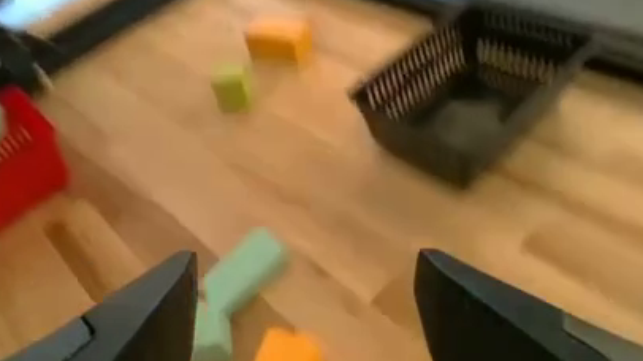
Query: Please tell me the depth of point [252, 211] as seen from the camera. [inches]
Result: 15.7 in
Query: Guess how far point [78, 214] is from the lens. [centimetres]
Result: 42.3 cm
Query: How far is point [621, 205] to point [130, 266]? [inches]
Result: 13.7 in
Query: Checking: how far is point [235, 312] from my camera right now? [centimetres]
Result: 34.2 cm
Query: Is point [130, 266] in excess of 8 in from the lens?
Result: Yes
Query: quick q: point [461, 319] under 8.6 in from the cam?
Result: Yes
